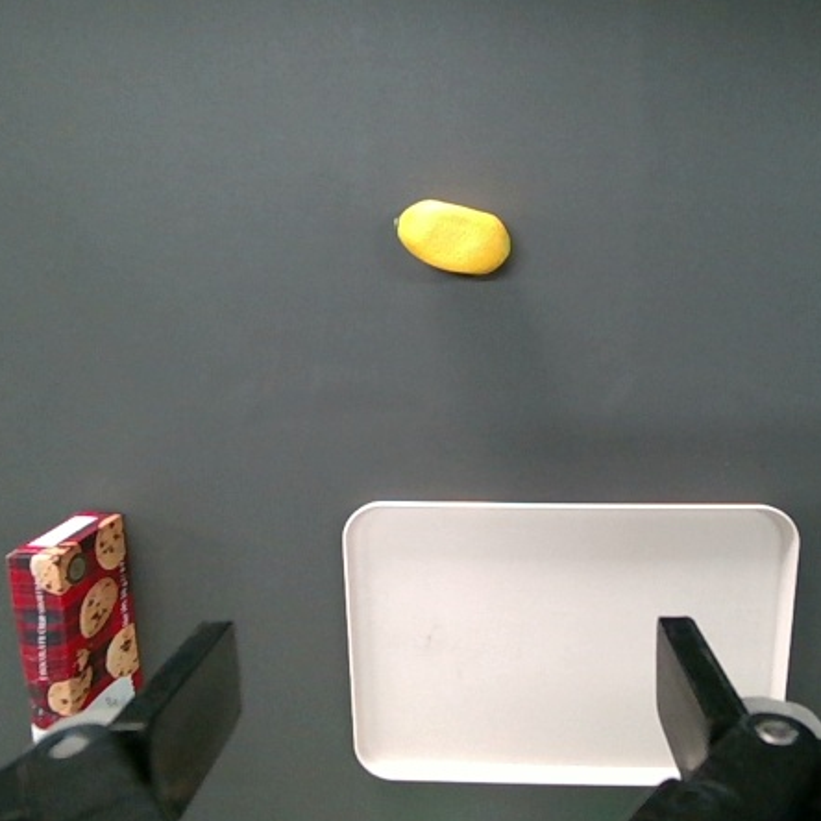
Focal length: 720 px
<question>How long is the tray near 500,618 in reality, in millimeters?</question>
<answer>Maybe 378 millimeters.</answer>
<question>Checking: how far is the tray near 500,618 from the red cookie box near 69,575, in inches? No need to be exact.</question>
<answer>About 14 inches apart.</answer>
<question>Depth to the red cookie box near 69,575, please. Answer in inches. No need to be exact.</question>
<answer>Approximately 22 inches.</answer>
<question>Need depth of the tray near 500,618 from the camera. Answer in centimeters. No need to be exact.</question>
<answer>Around 62 centimeters.</answer>
